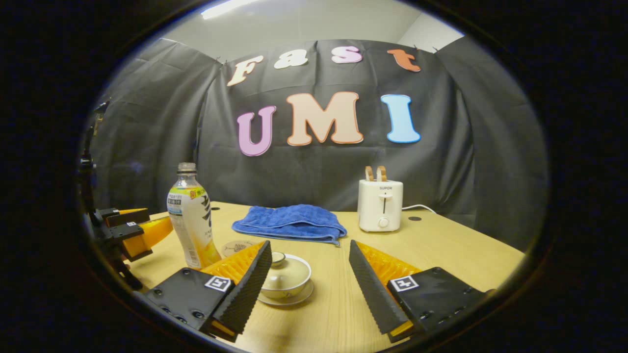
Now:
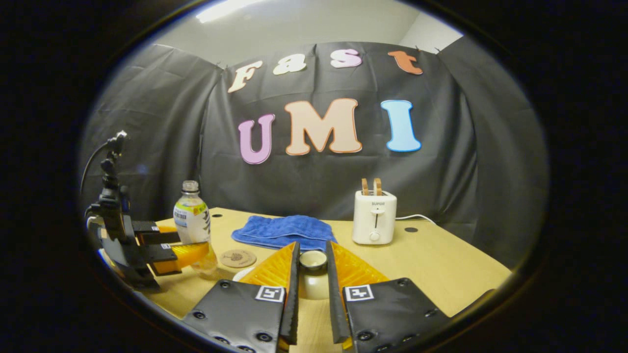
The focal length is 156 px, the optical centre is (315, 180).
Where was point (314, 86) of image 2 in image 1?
[316, 80]
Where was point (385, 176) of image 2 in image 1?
[387, 166]
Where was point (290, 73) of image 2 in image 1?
[291, 67]
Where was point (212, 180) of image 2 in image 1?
[209, 173]
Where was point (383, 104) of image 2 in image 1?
[383, 98]
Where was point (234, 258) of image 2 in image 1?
[237, 249]
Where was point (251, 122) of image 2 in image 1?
[251, 114]
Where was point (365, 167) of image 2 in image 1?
[367, 158]
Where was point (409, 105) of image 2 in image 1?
[408, 99]
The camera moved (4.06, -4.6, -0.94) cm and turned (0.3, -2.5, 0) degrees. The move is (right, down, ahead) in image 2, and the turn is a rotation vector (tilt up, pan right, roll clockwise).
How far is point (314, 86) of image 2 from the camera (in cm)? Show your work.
Same point in image 1: (316, 80)
Lens distortion: too large to triangulate
Depth by eye: about 76.1 cm
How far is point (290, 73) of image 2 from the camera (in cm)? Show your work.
Same point in image 1: (291, 67)
Lens distortion: too large to triangulate
Depth by eye: about 80.5 cm
